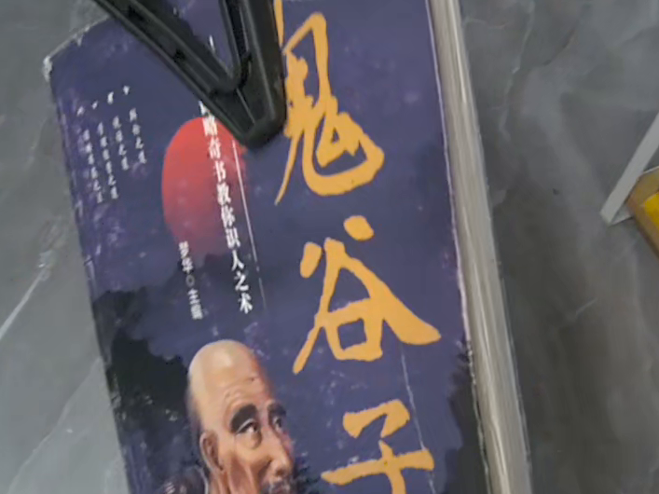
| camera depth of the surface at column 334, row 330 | 16.0 cm |
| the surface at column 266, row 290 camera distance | 17.7 cm |
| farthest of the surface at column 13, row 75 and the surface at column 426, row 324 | The surface at column 13, row 75 |
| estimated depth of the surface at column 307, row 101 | 16.0 cm |
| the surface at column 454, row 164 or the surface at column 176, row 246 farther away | The surface at column 176, row 246 |
